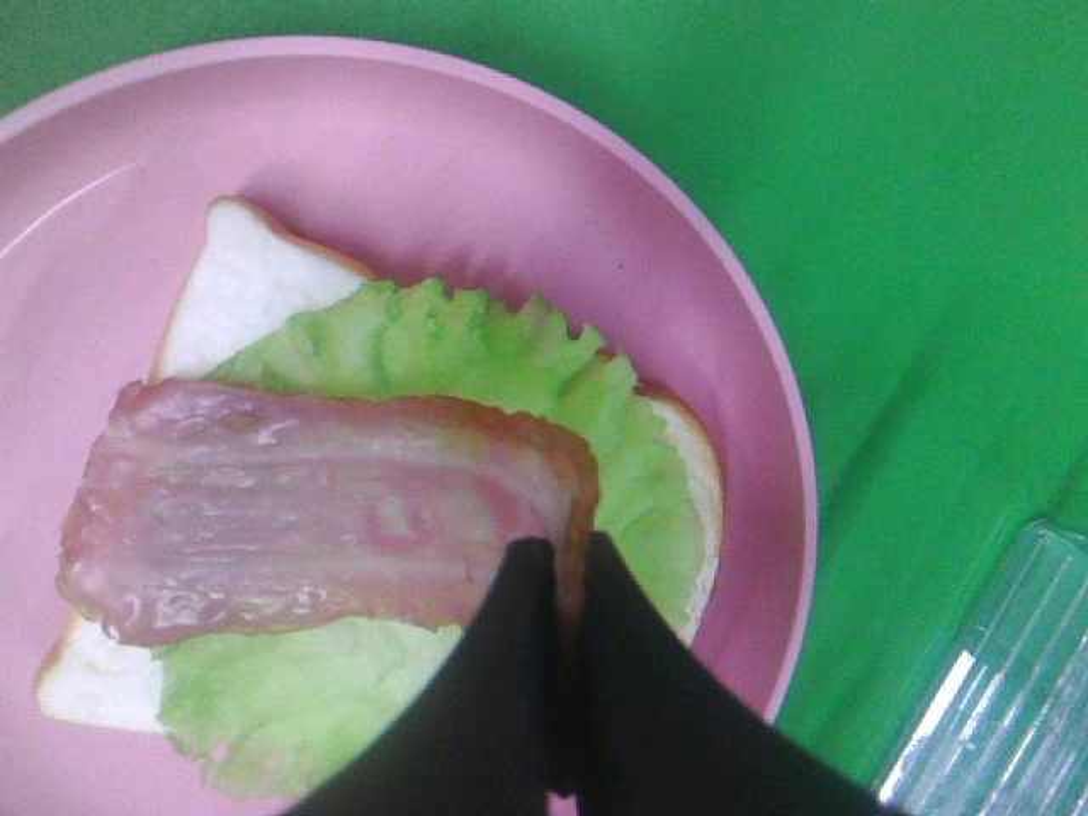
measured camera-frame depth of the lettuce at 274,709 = 17.6 cm.
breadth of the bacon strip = 3.8 cm.
